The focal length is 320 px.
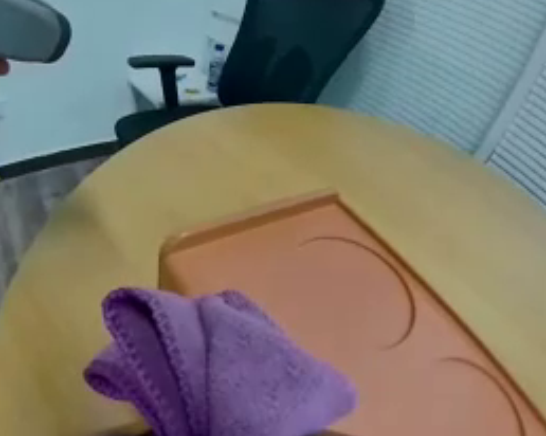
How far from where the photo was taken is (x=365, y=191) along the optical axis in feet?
1.433

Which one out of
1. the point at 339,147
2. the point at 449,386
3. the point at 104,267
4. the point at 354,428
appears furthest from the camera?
the point at 339,147

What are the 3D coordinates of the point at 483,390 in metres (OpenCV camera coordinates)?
(0.127, 0.095, 0.157)

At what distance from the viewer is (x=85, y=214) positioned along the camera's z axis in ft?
0.887

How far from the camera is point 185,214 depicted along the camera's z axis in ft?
1.007

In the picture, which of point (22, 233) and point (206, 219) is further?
point (22, 233)

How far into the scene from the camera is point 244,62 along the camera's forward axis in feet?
3.839

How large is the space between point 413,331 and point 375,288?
35 mm

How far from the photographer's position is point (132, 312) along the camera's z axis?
0.095 metres

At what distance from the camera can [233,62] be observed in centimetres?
119.8

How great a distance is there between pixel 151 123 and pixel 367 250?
3.462 feet

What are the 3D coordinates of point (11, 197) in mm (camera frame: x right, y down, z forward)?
(-1223, -135, 1229)

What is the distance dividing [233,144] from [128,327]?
1.222 ft

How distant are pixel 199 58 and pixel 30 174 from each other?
107.0 cm

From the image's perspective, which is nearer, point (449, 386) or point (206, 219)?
point (449, 386)

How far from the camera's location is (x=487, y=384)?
6.34 inches

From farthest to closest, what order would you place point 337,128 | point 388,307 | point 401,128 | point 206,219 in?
point 401,128 → point 337,128 → point 206,219 → point 388,307

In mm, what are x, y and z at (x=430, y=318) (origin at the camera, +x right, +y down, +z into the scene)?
(100, 60, 188)

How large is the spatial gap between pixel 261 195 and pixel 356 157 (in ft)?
0.722

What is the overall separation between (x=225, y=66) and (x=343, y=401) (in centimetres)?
133.3

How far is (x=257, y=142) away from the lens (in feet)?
1.513

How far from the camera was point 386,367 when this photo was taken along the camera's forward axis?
0.155 m

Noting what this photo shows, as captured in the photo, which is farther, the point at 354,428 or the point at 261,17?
the point at 261,17
